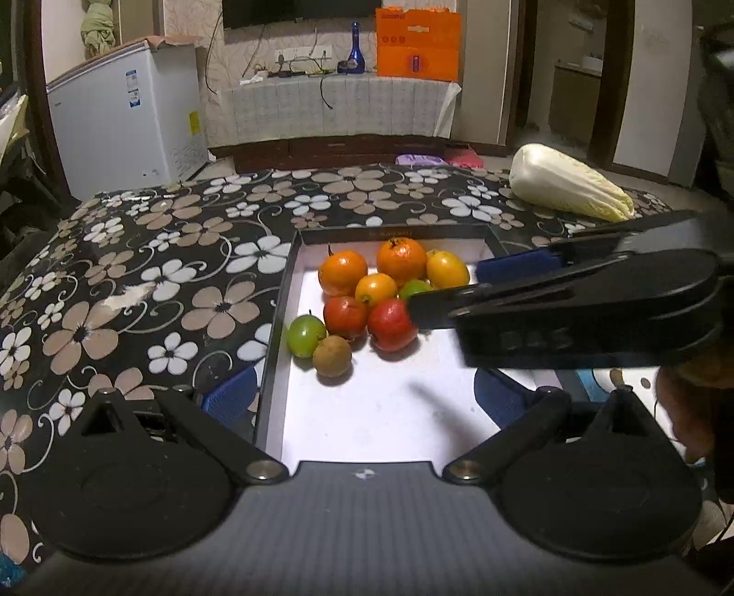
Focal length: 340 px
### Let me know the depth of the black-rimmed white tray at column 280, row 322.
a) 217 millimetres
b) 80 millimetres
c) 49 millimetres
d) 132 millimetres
a

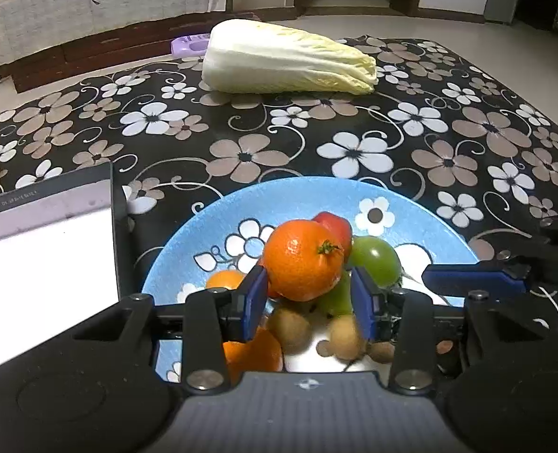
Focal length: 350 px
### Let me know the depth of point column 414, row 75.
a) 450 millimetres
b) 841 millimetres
a

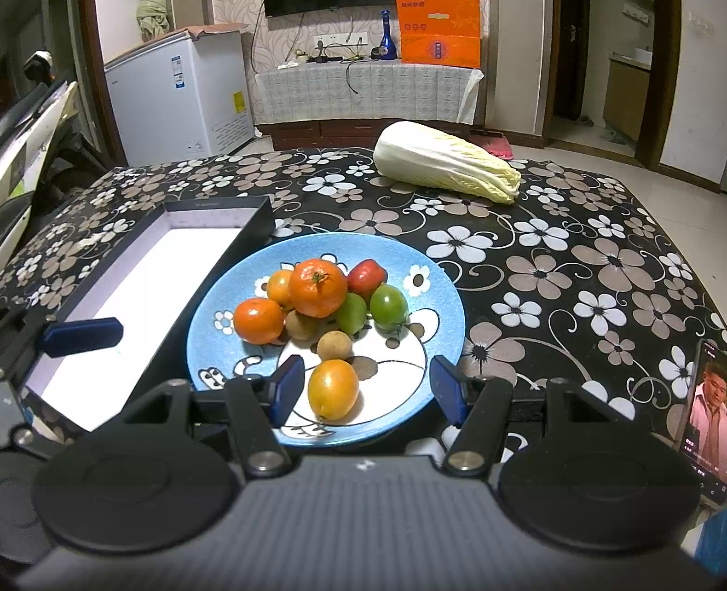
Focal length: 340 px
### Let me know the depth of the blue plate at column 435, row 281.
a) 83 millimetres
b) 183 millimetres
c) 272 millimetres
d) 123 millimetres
c

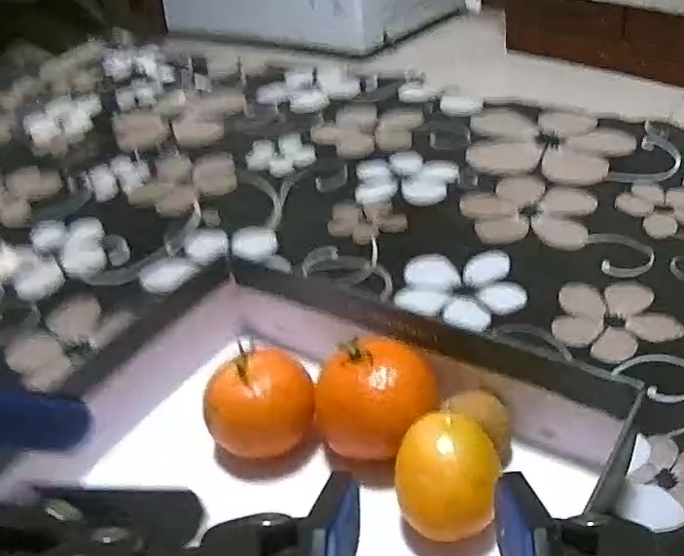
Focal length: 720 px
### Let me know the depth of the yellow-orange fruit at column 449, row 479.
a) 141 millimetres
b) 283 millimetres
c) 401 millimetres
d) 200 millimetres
d

